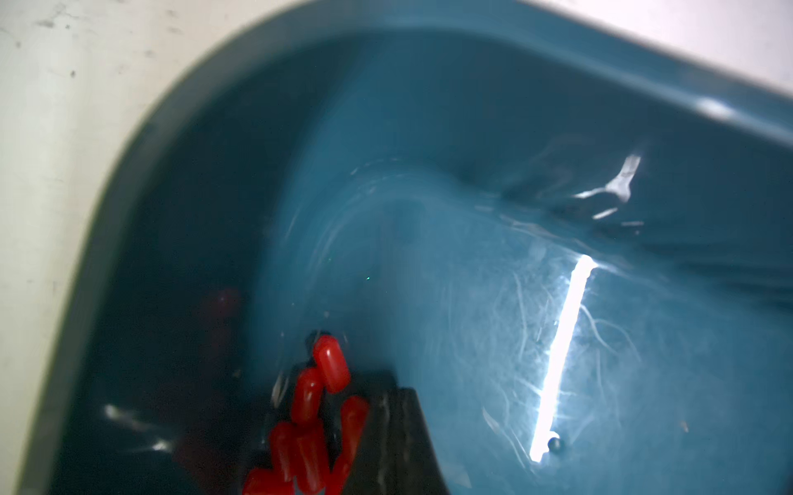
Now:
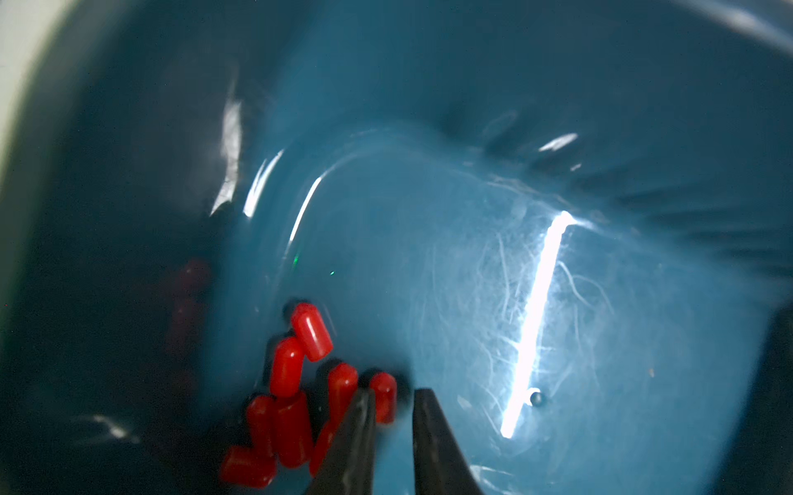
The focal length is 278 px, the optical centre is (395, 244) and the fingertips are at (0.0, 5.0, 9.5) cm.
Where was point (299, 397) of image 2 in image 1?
[317, 428]
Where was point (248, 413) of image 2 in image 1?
[271, 437]
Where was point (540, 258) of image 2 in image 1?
[561, 301]
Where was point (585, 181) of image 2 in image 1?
[606, 229]
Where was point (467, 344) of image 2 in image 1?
[482, 384]
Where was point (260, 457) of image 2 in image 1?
[280, 480]
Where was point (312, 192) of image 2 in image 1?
[336, 230]
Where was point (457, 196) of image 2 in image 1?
[473, 237]
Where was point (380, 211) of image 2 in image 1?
[398, 253]
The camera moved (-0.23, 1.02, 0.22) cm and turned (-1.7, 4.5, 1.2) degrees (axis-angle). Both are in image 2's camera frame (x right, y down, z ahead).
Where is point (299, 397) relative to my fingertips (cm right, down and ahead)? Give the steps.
Match in image 1: (317, 428)
Lens distortion: small, but non-square pixels can throw off triangulation
Depth by eye ≈ 9.2 cm
Right of the camera ≈ -3.2 cm
Down from the camera ≈ 4.8 cm
Offset = (right, down, depth) - fingertips = (-3.2, 4.8, 9.2) - (0.0, 5.0, 9.5) = (-3.2, -0.2, -0.3) cm
Between the fingers? maybe
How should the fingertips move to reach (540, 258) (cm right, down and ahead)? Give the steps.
Match in image 1: (561, 301)
Lens distortion: small
Corrected for the turn = (561, 301) rotated by (1.7, -4.5, -1.2) degrees = (533, 287)
Shift in y = 287 - 258 = 29 px
Pixels from centre = 287 - 244 = 43 px
Depth = (focal length * move down - pixels from centre * move ahead) / shift = (278 * 1.02 - 43 * 0.22) / 29 = (283.56 - 9.46) / 29 = 274.1 / 29 = 9.5 cm
Right of the camera = (x - centre x) * depth / focal length = (540 - 395) * 9.5 / 278 = 5.0 cm
Down from the camera = (y - centre y) * depth / focal length = (258 - 244) * 9.5 / 278 = 0.5 cm
Offset = (right, down, depth) - fingertips = (5.0, 0.5, 9.5) - (0.0, 5.0, 9.5) = (5.0, -4.5, 0.0) cm
Between the fingers? no
